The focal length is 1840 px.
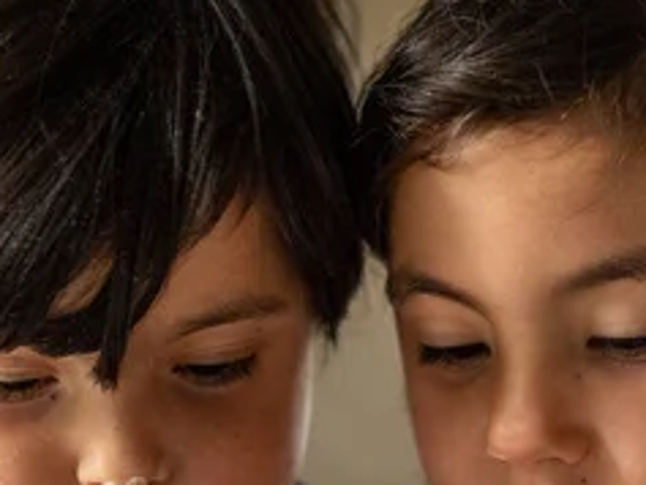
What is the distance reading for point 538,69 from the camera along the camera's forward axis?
89 cm

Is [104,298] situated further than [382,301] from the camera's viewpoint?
No

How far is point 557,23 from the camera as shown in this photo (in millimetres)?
905

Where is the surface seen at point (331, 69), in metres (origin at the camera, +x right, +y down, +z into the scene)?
(0.00, -0.09, 0.96)

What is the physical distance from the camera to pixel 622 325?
2.87 ft

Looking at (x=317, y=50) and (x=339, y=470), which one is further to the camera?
(x=339, y=470)

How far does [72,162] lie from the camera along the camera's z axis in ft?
2.68

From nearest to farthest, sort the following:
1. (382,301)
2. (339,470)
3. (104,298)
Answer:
(104,298) < (382,301) < (339,470)

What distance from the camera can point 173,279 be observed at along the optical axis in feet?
2.75

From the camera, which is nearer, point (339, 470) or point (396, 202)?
point (396, 202)

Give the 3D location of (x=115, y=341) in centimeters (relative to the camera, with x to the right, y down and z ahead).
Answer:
(-9, 4, 82)

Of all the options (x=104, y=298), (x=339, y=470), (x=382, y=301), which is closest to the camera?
(x=104, y=298)

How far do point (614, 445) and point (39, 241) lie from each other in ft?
0.96

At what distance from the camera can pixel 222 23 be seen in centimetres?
88

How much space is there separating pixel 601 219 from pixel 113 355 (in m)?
0.24

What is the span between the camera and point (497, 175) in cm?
89

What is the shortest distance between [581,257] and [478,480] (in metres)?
0.13

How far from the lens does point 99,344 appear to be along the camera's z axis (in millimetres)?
828

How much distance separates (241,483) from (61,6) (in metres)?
0.24

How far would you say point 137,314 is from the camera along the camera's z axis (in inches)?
32.4

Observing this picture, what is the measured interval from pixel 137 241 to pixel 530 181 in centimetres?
19

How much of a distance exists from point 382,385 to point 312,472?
0.21 m

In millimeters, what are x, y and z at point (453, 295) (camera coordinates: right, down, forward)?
(64, 26, 895)
